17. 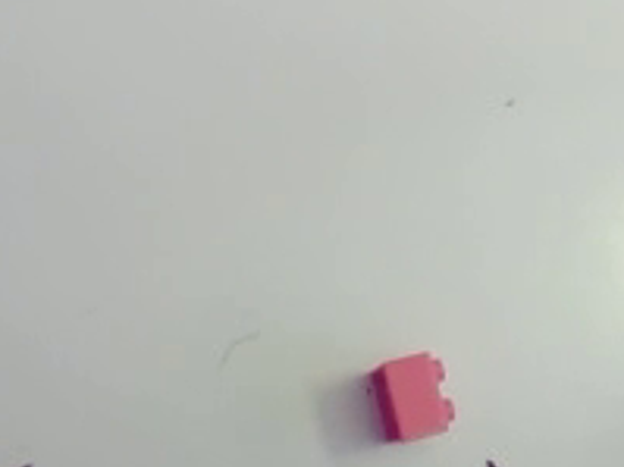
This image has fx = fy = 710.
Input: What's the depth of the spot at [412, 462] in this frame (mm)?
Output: 282
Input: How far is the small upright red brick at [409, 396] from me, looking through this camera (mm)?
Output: 263
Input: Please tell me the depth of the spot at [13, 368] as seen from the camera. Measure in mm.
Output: 282
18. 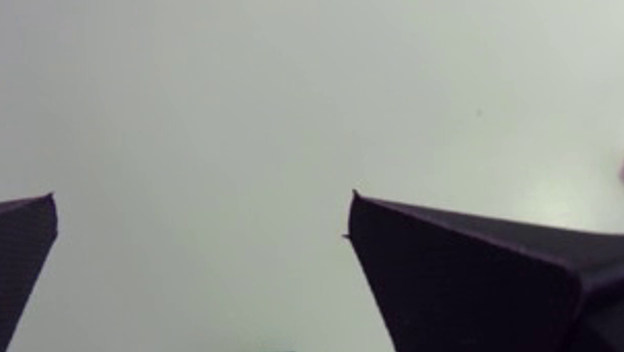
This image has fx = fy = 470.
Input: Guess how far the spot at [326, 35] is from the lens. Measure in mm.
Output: 484
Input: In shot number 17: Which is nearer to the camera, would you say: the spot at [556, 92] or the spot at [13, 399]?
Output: spot at [13, 399]
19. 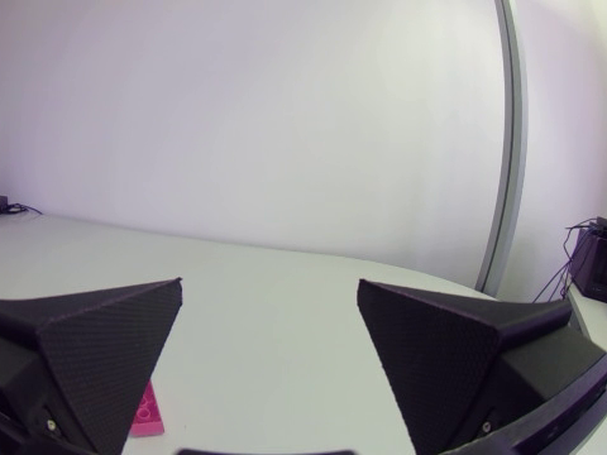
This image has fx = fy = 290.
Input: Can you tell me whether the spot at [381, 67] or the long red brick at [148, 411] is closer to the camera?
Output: long red brick at [148, 411]
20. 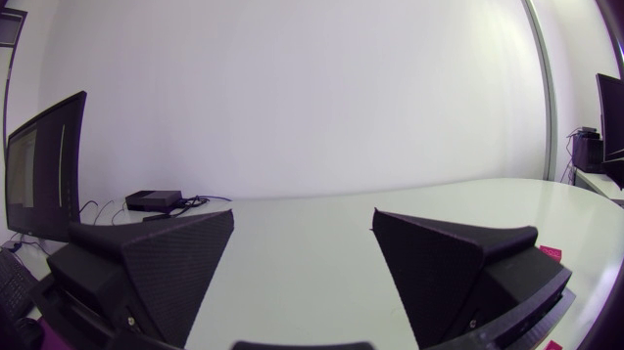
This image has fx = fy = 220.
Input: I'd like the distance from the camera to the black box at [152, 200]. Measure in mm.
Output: 664
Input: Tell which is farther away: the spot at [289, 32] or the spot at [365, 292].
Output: spot at [289, 32]
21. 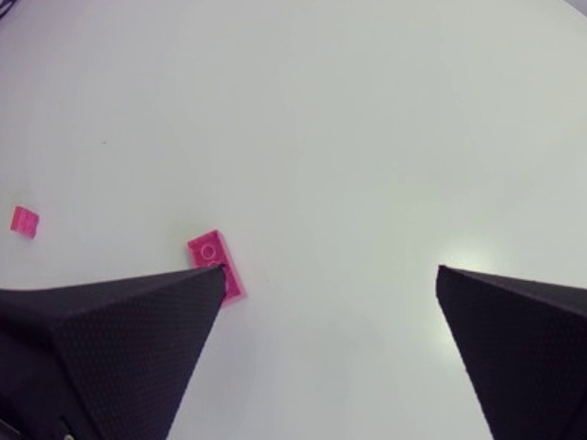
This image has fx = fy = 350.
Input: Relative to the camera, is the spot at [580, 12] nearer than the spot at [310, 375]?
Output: no
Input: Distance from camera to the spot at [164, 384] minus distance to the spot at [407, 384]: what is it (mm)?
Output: -185
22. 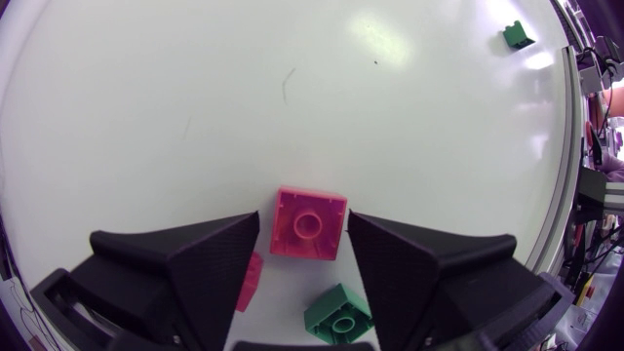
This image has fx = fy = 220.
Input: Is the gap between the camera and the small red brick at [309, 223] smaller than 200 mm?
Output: yes
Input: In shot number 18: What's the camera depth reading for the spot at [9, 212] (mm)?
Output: 77
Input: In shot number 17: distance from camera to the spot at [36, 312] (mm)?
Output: 289
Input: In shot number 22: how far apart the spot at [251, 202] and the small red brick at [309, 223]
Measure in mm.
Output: 36
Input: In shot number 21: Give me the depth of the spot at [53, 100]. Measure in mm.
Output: 417
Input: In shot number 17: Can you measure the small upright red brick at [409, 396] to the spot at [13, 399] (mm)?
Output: 164
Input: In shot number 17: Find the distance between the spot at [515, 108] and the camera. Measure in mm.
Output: 331
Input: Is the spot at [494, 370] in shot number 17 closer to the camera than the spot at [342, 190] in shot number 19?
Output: yes
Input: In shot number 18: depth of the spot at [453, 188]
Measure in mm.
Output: 423
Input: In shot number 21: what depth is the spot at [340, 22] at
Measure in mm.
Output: 393
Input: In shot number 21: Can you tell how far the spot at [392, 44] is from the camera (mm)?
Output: 373
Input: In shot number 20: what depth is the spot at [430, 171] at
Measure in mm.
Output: 797
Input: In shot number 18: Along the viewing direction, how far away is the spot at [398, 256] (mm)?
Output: 98
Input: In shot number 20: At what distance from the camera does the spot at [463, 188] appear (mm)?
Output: 719
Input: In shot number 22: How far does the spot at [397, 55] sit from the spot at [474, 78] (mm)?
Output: 75
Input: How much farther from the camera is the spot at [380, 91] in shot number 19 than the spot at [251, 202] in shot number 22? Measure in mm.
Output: 606
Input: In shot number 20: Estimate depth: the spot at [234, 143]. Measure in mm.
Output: 759
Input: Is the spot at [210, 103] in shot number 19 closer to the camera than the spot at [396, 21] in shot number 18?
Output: no
